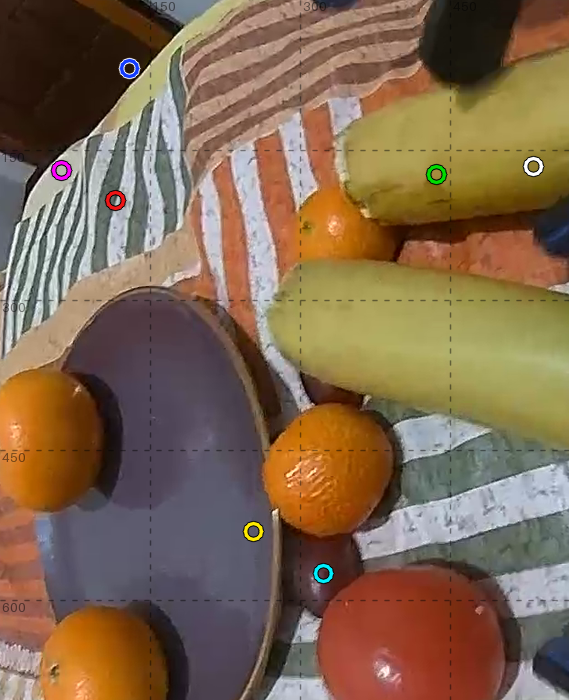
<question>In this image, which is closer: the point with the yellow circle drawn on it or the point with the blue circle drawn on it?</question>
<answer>the point with the yellow circle drawn on it</answer>
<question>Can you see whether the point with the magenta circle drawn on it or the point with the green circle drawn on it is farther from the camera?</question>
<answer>the point with the magenta circle drawn on it</answer>
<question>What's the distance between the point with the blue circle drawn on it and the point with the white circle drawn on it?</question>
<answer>211.7 centimeters</answer>
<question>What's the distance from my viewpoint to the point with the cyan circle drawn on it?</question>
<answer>15.2 centimeters</answer>
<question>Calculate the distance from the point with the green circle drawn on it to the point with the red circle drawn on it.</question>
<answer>24.5 centimeters</answer>
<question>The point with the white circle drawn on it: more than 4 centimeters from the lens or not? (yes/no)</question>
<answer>yes</answer>
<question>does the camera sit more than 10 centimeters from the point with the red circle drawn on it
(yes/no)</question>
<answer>yes</answer>
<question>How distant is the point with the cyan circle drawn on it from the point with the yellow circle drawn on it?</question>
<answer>3.7 centimeters</answer>
